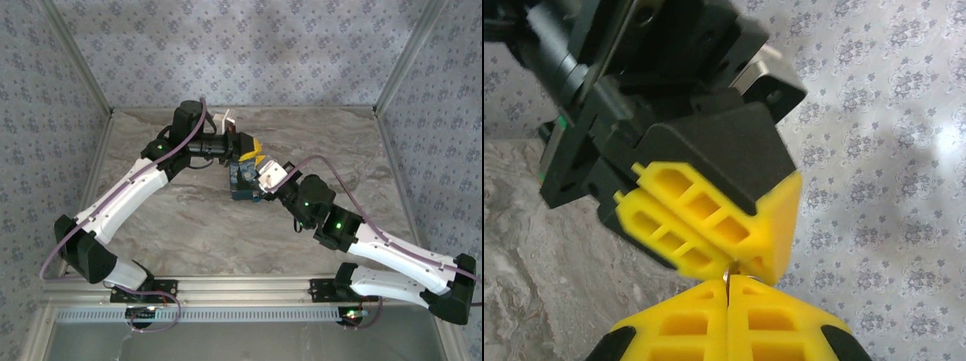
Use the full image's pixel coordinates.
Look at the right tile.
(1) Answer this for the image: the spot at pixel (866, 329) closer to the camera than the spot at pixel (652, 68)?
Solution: No.
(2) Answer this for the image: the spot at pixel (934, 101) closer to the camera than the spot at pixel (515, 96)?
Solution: Yes.
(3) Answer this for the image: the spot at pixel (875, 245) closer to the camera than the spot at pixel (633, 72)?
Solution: No.
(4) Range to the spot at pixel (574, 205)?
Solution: 58.1 cm.
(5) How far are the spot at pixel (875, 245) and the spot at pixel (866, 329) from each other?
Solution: 17.6 cm.
